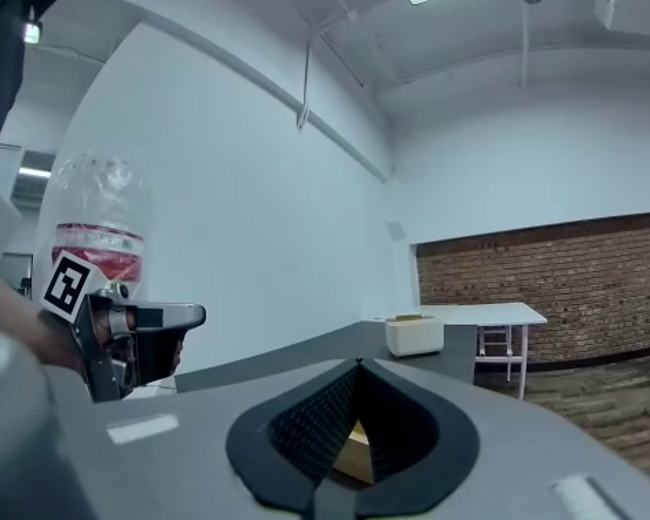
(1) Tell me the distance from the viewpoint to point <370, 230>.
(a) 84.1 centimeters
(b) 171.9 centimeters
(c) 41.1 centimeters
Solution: (b)
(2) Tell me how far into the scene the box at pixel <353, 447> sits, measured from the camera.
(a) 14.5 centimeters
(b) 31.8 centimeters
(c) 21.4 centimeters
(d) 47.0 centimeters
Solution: (c)
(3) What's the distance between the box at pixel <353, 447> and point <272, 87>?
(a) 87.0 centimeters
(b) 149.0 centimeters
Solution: (b)
